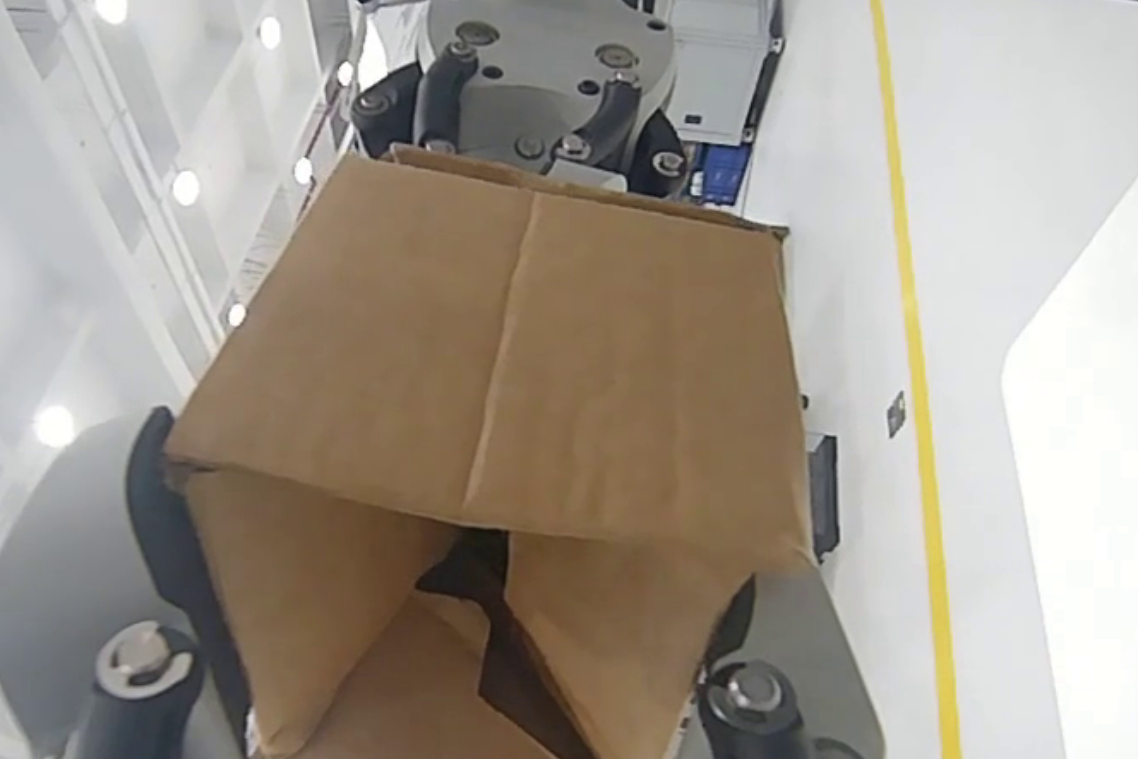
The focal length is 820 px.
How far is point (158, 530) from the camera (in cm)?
9.7
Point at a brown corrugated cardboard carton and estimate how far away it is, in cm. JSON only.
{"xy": [463, 355], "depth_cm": 11.1}
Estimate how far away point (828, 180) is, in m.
3.785
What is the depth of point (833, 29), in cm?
404.2
